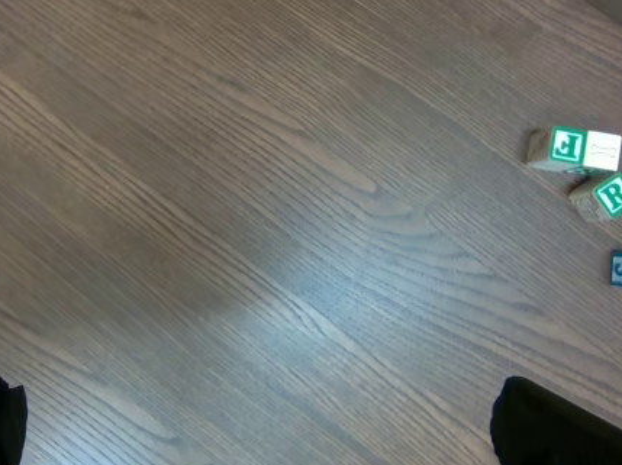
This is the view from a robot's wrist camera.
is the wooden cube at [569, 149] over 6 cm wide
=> no
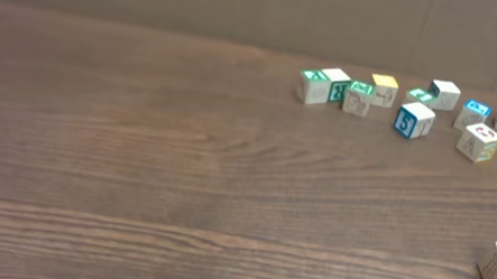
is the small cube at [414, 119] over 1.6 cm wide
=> yes
